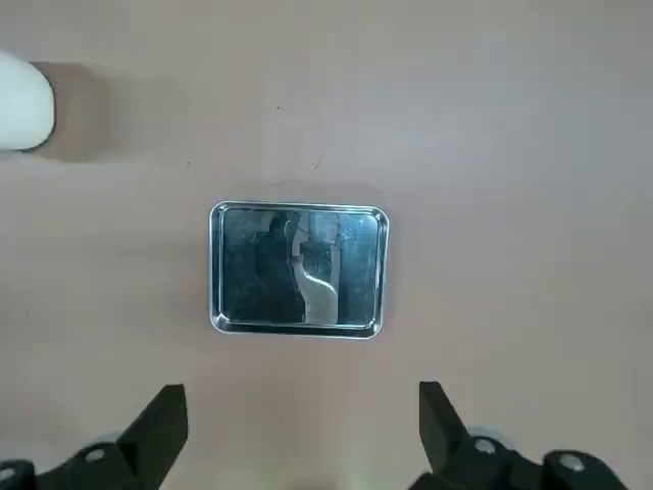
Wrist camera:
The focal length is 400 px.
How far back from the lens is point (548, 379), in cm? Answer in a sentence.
Relative to the camera, point (548, 379) sits at a depth of 63.5 centimetres.
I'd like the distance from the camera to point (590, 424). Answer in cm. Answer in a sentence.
Measured from the camera, point (590, 424) is 64.6 centimetres away.
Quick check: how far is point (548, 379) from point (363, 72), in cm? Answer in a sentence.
Point (363, 72) lies at a distance from point (548, 379) of about 56.1 centimetres.
